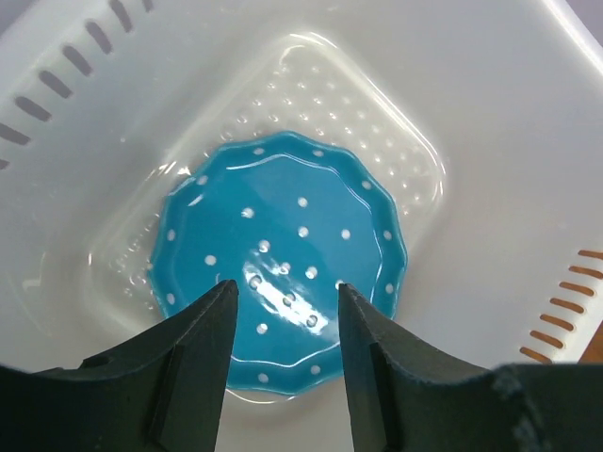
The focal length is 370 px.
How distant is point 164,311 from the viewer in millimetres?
249

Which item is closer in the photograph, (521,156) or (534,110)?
(534,110)

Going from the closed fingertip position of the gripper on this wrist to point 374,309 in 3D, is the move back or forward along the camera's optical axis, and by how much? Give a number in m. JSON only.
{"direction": "back", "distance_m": 0.035}

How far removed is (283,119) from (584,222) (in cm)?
22.0

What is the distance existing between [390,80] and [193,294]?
22.5 cm

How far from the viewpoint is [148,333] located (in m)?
0.09

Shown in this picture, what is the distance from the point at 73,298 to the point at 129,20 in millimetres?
196

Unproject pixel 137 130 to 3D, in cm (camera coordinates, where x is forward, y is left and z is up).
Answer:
(21.7, 10.2, 5.9)

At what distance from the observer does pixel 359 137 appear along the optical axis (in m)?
0.31

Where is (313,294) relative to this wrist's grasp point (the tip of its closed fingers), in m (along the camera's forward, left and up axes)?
(0.136, -0.012, -0.026)

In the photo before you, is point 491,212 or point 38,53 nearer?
point 38,53

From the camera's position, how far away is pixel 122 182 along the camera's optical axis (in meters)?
0.25

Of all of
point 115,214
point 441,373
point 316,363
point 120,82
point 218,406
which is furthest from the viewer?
point 316,363

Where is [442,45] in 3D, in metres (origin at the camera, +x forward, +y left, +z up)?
(0.246, -0.091, 0.124)

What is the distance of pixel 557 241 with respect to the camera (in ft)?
0.77

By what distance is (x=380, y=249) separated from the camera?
29.7 cm

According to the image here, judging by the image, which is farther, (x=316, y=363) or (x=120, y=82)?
(x=316, y=363)

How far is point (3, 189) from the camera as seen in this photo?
0.14 m

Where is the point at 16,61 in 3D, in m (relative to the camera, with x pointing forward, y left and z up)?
(0.117, 0.094, 0.054)

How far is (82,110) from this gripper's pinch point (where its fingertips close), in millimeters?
115

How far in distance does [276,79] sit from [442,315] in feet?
0.73

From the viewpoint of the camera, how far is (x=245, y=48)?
0.26 m

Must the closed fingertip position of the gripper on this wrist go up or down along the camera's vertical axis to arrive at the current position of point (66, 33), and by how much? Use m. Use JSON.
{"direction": "up", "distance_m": 0.089}

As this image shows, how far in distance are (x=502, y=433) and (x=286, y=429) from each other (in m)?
0.30

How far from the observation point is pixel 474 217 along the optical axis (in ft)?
0.98

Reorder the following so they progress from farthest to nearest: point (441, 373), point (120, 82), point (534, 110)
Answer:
point (534, 110)
point (120, 82)
point (441, 373)

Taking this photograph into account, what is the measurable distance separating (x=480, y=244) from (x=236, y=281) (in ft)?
0.61
